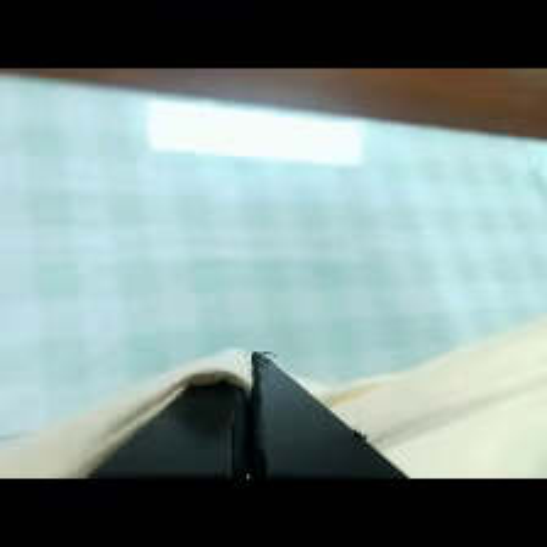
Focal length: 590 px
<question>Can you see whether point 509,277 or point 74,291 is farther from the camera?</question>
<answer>point 509,277</answer>
